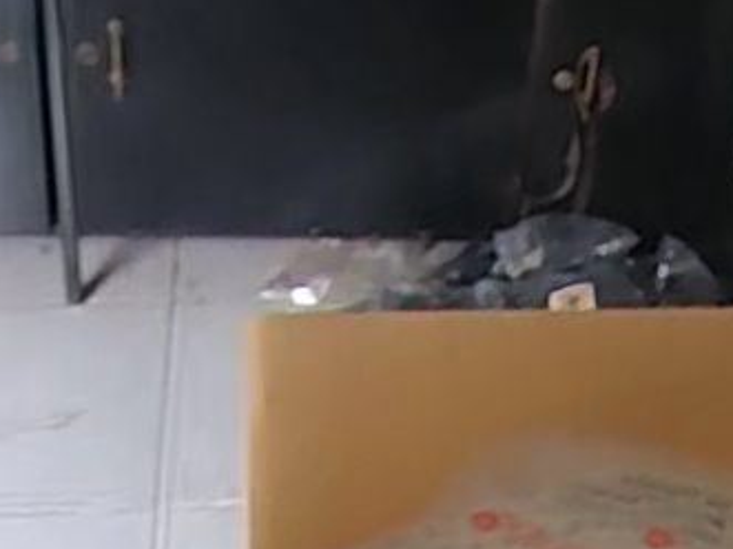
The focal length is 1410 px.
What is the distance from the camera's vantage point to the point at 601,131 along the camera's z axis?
5.750 feet

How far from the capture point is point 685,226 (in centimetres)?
181.2

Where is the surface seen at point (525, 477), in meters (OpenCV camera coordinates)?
(0.059, 0.076, 0.523)

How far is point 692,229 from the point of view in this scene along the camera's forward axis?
181.3 centimetres

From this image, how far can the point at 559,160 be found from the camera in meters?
1.800

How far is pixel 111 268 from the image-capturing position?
1998mm

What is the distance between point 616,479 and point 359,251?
1406 mm

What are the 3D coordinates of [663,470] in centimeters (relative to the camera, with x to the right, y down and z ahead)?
(11.3, 7.5, 53.1)

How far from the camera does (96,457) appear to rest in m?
1.741

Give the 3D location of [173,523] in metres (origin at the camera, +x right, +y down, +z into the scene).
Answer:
(-0.211, 0.278, 1.620)

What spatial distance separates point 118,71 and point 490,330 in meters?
1.256

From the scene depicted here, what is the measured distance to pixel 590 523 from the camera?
1.647 ft

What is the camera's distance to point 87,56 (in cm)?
176.0

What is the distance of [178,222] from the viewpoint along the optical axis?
196.5 centimetres
